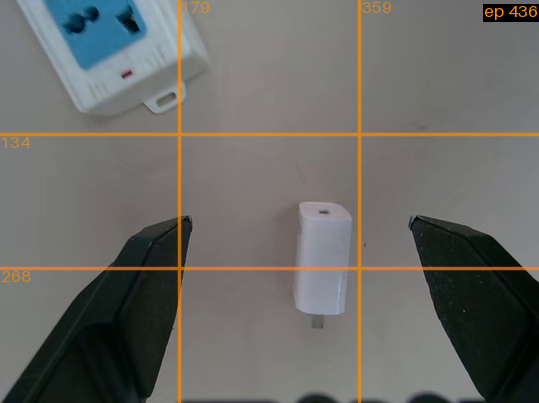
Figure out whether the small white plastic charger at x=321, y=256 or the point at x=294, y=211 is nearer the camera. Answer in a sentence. Comparing how far the point at x=294, y=211 and the small white plastic charger at x=321, y=256 are from the camera, the nearer is the small white plastic charger at x=321, y=256.
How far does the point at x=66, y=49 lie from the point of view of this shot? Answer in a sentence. The scene depth at the point at x=66, y=49 is 0.135 metres.
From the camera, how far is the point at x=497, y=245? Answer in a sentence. The z-distance from the camera to the point at x=497, y=245 is 0.074 metres.
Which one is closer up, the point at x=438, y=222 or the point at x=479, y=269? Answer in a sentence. In the depth comparison of the point at x=438, y=222 and the point at x=479, y=269, the closer one is the point at x=479, y=269.
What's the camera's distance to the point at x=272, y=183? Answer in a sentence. In this image, the depth of the point at x=272, y=183 is roughly 0.180 metres.
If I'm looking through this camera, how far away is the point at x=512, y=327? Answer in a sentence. In camera coordinates, the point at x=512, y=327 has a depth of 0.062 metres.
